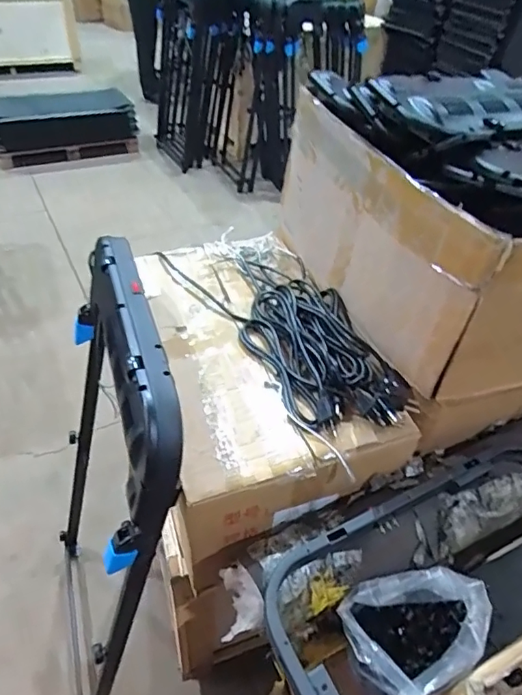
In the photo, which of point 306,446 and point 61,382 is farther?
point 61,382

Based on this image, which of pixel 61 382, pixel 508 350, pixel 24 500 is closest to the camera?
pixel 508 350

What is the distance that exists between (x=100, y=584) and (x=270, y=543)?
1048 millimetres

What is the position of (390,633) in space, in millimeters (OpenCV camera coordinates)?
(181, 401, 707)

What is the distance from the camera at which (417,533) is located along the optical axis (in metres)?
0.696

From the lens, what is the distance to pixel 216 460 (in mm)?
657

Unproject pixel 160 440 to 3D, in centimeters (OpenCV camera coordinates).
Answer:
(-11.7, 10.9, 59.2)

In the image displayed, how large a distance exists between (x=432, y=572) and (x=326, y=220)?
0.573 meters

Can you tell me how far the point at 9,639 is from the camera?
1355mm

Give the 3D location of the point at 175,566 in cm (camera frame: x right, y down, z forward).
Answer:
(-14.4, 37.0, 85.2)

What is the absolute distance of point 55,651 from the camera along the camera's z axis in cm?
133.3

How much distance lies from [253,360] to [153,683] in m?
0.985

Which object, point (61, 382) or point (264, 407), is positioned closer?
point (264, 407)

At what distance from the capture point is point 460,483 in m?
0.701

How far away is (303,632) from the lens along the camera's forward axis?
68.4cm

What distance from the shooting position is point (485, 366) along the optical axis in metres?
0.699

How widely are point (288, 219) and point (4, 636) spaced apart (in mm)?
1327

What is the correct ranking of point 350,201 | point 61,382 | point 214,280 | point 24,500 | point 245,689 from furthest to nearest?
1. point 61,382
2. point 24,500
3. point 245,689
4. point 214,280
5. point 350,201

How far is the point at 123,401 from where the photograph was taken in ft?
2.041

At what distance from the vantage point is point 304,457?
2.191 ft

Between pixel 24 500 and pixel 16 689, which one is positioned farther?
pixel 24 500

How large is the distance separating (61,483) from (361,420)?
4.212ft

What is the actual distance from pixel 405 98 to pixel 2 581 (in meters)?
1.578
